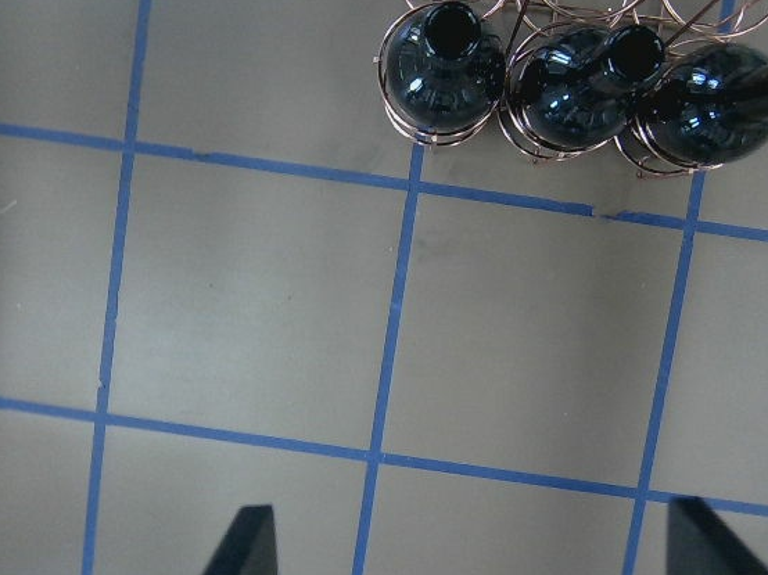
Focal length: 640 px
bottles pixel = column 582, row 79
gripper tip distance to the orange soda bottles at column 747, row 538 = can't see any orange soda bottles
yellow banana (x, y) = no yellow banana visible
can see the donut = no
